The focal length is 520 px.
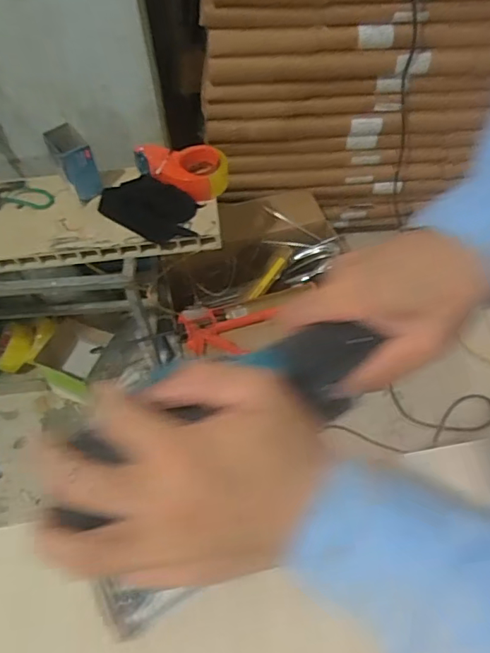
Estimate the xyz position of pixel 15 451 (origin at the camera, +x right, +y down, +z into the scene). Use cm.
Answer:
(-52.8, 28.4, 124.3)

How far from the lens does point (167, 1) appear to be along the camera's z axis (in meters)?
1.05

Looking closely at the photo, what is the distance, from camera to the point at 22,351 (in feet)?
4.22

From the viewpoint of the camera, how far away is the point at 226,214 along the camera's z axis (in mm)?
1374

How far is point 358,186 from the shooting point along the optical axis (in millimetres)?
1364

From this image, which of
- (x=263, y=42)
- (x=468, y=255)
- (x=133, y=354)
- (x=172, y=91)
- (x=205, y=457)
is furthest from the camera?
(x=133, y=354)

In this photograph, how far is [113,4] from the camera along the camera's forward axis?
2.754 feet

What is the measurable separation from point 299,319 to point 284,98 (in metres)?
0.97

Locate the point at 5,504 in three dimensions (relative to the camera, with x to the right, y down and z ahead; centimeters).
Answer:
(-51.9, 38.1, 117.9)

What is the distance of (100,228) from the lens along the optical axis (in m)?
0.95

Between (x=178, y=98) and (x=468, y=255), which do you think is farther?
(x=178, y=98)

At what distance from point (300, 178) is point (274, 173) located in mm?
72

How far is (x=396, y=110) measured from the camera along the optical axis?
118.0 cm

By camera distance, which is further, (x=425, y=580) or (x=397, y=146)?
(x=397, y=146)

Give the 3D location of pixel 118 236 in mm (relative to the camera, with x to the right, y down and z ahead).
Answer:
(-230, -164, 939)

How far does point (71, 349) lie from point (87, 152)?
563mm

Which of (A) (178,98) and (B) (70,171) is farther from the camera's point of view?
(A) (178,98)

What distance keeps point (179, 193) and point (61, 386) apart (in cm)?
58.0

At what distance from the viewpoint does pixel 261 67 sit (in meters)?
1.06

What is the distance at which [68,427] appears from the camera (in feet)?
4.35

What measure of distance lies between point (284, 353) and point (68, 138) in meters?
0.80

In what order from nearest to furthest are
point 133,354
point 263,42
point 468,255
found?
point 468,255
point 263,42
point 133,354

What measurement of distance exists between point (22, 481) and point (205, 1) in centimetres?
108.6
